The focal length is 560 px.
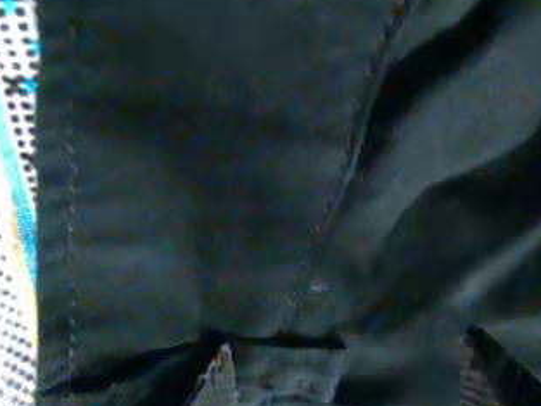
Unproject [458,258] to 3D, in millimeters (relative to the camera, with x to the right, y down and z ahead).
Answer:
(37, 11, 107)

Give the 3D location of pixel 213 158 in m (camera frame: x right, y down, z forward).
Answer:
(-0.008, -0.007, 0.089)

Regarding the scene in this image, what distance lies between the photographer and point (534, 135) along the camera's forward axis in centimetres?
10.1

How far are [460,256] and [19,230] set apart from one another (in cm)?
7.6

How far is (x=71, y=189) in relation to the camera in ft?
0.279

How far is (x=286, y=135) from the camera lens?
0.088 meters

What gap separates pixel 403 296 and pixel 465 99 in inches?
1.62

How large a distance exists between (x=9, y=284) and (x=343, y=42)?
62 mm

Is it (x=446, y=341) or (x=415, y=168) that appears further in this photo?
(x=446, y=341)

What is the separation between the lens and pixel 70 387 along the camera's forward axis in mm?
103

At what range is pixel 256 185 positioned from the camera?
9.2 cm

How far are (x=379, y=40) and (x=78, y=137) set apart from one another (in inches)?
1.78

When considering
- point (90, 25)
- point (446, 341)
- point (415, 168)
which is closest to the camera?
point (90, 25)

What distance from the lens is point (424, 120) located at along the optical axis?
0.295ft

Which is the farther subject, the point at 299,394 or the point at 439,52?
the point at 299,394

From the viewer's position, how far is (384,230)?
10.1 centimetres

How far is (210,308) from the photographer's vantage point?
0.102m

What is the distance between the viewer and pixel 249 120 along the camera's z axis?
86 mm

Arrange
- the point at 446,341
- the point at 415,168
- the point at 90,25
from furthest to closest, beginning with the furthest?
1. the point at 446,341
2. the point at 415,168
3. the point at 90,25

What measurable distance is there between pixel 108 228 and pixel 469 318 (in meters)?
0.073

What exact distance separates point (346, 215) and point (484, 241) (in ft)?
0.100

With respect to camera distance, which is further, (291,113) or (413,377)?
(413,377)

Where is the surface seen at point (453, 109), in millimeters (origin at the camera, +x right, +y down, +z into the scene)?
(31, -16, 90)
